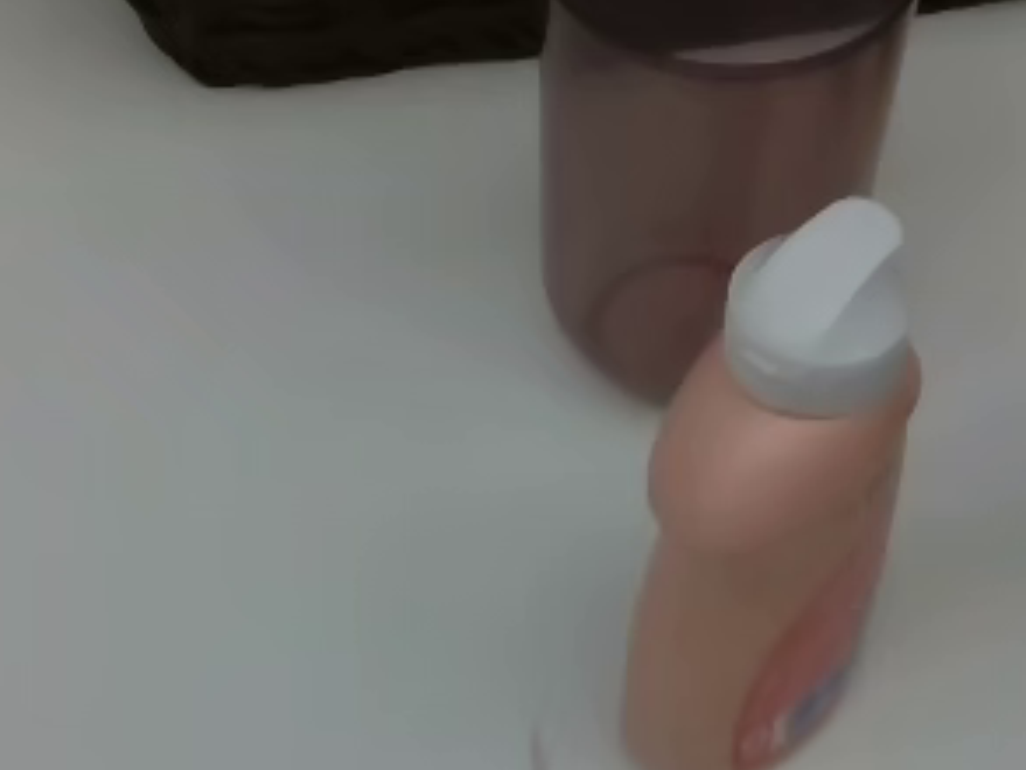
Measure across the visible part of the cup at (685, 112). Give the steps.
True span: about 5.6 cm
Opposite edges: (545, 108), (885, 120)
Span in pixels = sqrt((885 - 545)^2 + (120 - 108)^2) = 340 px
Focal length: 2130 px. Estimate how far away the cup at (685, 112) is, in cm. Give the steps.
Depth = focal length * true span / span in pixels = 2130 * 5.6 / 340 = 35.1 cm
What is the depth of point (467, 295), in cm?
41.8
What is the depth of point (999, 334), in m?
0.42
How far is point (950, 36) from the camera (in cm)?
46.7
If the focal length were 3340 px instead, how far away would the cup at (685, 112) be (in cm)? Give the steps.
Depth = focal length * true span / span in pixels = 3340 * 5.6 / 340 = 55.0 cm
